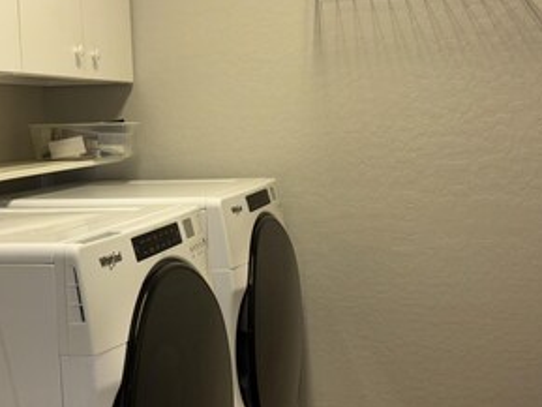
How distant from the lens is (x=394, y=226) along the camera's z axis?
271 centimetres

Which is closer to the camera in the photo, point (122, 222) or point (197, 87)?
point (122, 222)

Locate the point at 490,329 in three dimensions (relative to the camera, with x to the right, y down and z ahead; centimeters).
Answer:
(65, 38, 268)

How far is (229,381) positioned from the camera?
1.94m

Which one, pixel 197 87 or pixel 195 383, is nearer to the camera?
pixel 195 383

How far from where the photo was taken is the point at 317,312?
2.78 meters

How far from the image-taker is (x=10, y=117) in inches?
109

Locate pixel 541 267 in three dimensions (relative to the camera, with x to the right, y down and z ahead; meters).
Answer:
(0.79, 0.19, 2.62)

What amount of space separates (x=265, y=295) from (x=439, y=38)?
962mm

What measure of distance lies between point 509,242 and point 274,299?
0.77 metres

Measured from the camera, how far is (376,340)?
275cm

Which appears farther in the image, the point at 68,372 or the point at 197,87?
the point at 197,87

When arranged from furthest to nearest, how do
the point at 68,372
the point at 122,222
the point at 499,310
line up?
1. the point at 499,310
2. the point at 122,222
3. the point at 68,372

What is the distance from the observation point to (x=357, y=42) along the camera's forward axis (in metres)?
2.69

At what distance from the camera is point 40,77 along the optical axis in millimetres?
2501

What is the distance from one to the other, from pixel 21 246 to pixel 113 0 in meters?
1.47

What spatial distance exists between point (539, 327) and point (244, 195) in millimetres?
1017

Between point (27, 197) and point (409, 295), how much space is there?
3.86ft

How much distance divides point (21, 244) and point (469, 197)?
160cm

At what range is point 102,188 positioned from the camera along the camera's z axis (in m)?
2.58

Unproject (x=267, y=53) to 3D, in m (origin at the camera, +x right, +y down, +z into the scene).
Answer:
(-0.01, -0.47, 2.75)

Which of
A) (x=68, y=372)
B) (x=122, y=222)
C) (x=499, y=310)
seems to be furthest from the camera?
(x=499, y=310)

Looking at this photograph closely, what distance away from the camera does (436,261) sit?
269 cm
